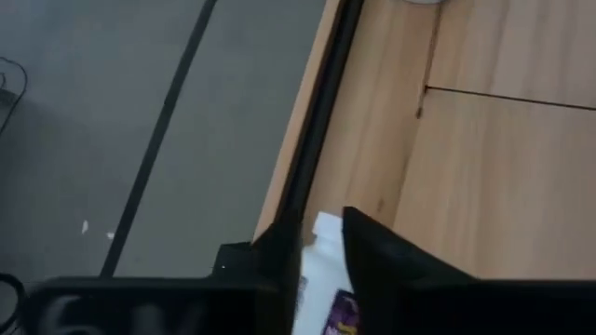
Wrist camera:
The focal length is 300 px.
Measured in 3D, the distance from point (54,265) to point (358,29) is 174.9 cm.
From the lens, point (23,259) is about 146.9 cm away.
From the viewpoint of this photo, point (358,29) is 31.1 cm away.
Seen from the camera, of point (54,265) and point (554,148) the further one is point (54,265).
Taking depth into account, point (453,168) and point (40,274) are 186.9 cm apart.
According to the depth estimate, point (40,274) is 141.6 cm from the camera.
